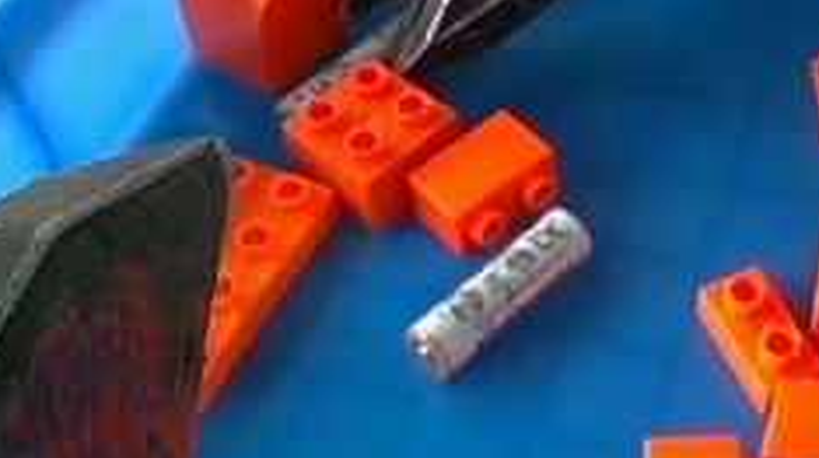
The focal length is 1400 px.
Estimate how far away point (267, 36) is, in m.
0.342
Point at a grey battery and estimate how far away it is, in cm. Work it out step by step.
Position in the image: (551, 246)
Edges: (418, 362), (578, 221)
Apparent size = √((578 − 418)² + (362 − 221)²) = 213 px
Real size ≈ 4.5 cm
Distance = focal length × real size ÷ apparent size = 1400 × 4.5 ÷ 213 = 29.6 cm
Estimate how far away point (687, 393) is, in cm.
28.6
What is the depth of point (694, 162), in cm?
32.9
